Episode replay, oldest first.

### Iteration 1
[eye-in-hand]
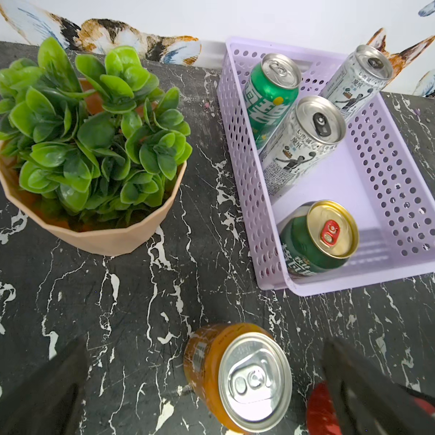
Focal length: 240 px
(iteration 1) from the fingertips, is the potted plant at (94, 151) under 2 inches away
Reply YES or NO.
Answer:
NO

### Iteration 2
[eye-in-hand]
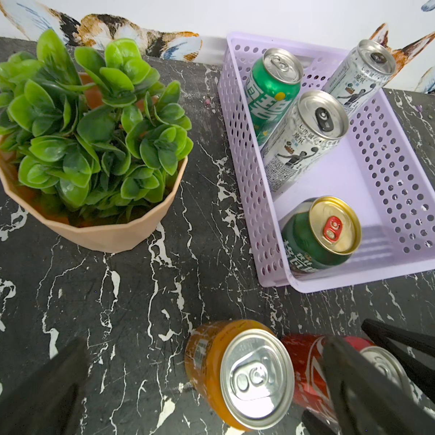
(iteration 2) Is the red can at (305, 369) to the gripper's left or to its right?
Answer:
right
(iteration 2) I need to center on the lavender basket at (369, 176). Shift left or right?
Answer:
right
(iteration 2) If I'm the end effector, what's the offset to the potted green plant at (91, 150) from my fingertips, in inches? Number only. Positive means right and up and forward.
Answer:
[-3.0, +2.0, +3.8]
